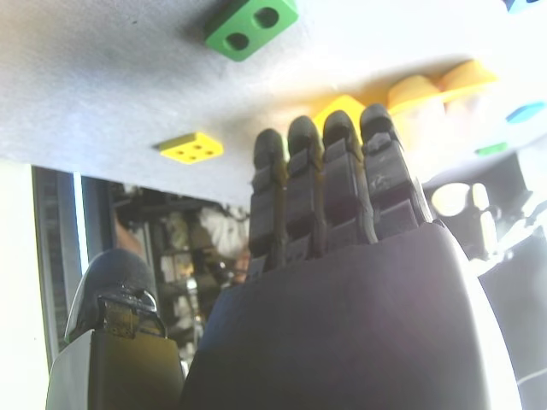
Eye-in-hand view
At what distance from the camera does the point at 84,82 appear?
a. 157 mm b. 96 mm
a

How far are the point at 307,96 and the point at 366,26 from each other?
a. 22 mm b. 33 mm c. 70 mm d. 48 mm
c

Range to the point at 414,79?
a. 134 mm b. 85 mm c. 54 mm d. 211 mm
d

